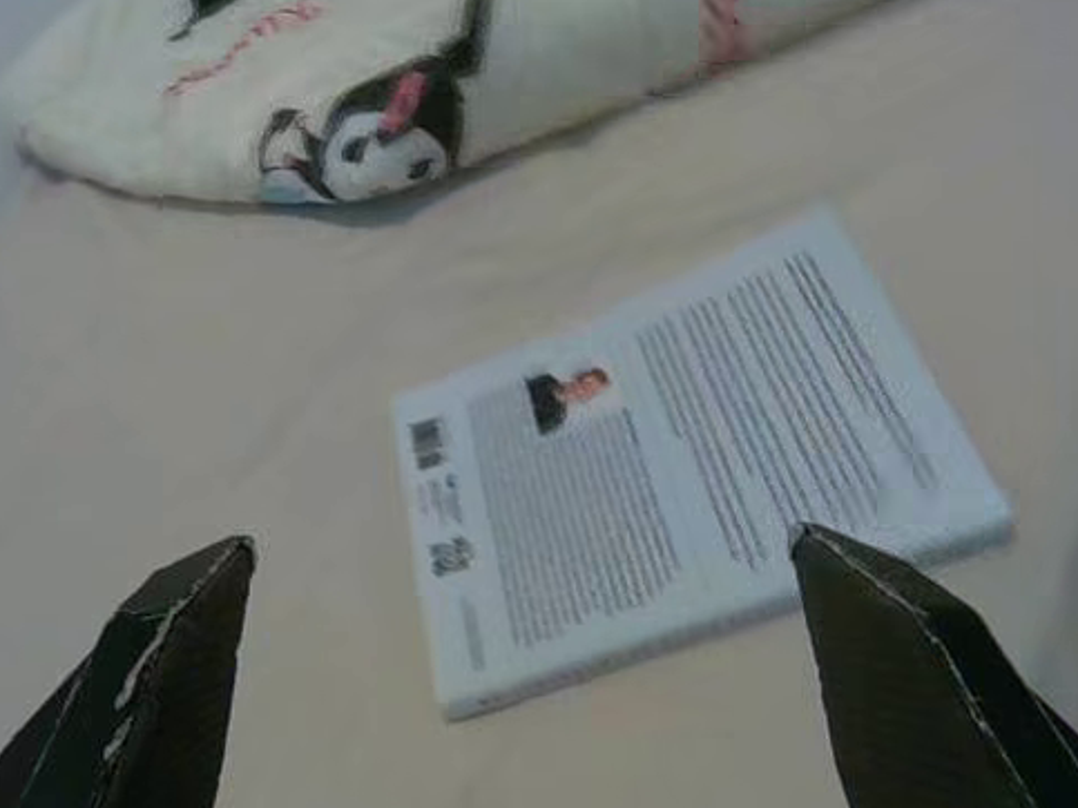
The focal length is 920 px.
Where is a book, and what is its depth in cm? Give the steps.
Location: (684, 463)
Edges: (412, 540), (928, 371)
Span in pixels = sqrt((928 - 412)^2 + (540 - 371)^2) = 543 px
Actual span ≈ 20.1 cm
Distance = focal length * actual span / span in pixels = 920 * 20.1 / 543 = 34.1 cm
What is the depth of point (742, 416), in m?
0.340
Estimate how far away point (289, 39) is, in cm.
69.7
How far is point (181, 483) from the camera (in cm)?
48.9
